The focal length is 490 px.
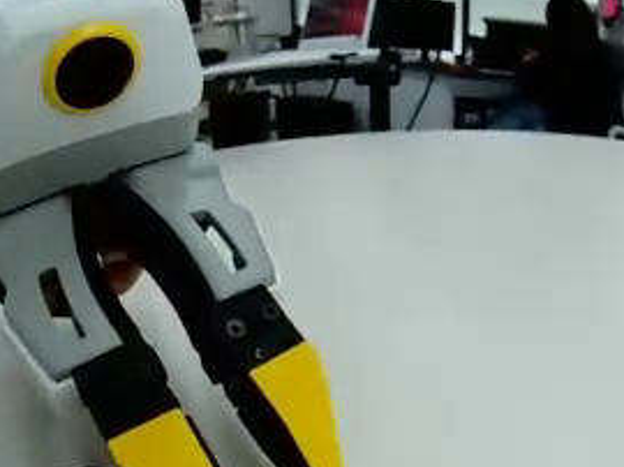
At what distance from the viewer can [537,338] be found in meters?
0.231

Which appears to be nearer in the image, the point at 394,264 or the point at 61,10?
the point at 61,10

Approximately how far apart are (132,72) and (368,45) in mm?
574

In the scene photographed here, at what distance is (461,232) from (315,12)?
0.652 meters

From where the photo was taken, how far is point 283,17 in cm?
546.8

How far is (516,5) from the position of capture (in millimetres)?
3393

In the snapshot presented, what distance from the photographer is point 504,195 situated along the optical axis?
0.450 m

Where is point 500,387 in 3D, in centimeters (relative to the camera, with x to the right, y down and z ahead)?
(8.4, 6.4, 19.6)

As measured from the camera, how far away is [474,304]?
26.2 centimetres

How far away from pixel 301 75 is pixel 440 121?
5.041ft

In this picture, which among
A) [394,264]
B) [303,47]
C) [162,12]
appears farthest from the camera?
[303,47]

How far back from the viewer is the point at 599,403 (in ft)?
0.604

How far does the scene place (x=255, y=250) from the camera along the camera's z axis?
152 mm

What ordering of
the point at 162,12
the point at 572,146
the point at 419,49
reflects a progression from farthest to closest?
the point at 419,49, the point at 572,146, the point at 162,12

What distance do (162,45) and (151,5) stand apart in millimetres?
13

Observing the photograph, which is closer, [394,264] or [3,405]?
[3,405]

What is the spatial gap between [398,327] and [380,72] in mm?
588

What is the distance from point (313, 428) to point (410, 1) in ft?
9.446

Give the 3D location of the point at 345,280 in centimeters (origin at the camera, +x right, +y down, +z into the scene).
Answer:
(1.9, 2.8, 28.4)

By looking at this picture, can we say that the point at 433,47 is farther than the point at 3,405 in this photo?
Yes

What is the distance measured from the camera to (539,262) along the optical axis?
313mm

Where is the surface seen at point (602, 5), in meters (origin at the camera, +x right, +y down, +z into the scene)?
(1.427, -1.267, 1.989)

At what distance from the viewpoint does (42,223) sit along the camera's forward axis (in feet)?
0.437
